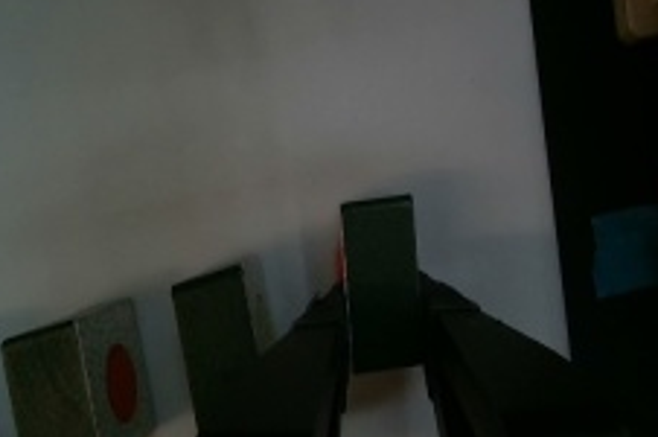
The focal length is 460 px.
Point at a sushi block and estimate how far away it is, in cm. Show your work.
Location: (379, 243)
Opposite edges: (346, 287), (419, 282)
Span in pixels = sqrt((419 - 346)**2 + (287 - 282)**2) = 73 px
Real span ~ 2.0 cm
Depth = focal length * real span / span in pixels = 460 * 2.0 / 73 = 12.6 cm
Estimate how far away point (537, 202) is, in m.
0.166
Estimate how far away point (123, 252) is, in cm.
15.7
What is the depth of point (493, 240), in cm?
16.5
